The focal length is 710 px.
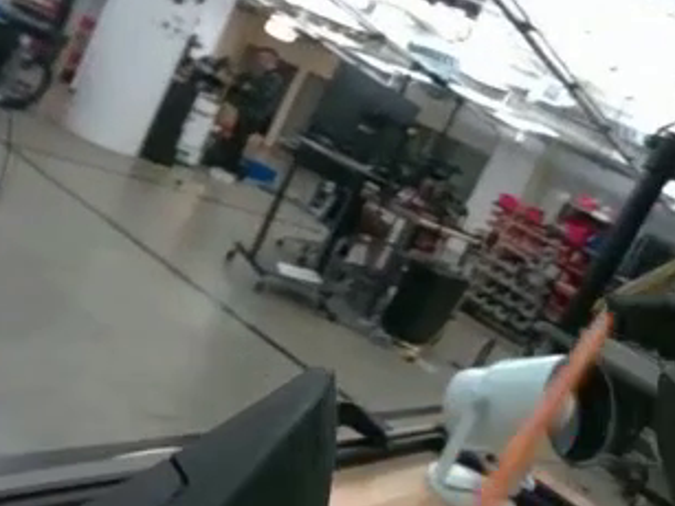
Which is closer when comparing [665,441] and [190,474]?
[190,474]

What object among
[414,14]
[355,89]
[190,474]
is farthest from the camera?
[414,14]

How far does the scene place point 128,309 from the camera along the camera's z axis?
3300 millimetres

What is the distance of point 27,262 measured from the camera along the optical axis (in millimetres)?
3320

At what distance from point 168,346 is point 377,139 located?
5.942 ft

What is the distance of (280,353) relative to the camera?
3.570m

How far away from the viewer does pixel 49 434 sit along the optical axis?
2.174 metres

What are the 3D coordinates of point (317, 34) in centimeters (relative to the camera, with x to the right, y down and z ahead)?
(-12.7, -158.2, 527.2)

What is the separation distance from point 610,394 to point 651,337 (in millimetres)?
370

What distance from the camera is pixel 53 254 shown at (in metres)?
3.583

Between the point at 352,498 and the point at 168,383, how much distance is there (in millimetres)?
2274

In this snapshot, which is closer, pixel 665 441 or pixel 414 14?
pixel 665 441

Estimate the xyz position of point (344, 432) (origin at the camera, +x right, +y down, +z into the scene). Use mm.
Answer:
(8, 179, 712)

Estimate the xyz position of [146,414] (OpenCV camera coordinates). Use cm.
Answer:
(-63.7, 54.8, 249.7)

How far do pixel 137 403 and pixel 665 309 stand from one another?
2.419 metres

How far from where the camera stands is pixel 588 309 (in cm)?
116.6

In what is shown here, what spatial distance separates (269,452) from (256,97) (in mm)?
5429

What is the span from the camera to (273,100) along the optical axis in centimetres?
532.8

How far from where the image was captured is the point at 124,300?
339.0 cm

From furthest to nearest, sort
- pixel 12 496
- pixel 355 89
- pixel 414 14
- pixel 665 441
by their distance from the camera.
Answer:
pixel 414 14
pixel 355 89
pixel 12 496
pixel 665 441

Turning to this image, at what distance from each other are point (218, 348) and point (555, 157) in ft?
8.922

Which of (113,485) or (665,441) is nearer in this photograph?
(665,441)

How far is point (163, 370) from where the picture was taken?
2862 mm
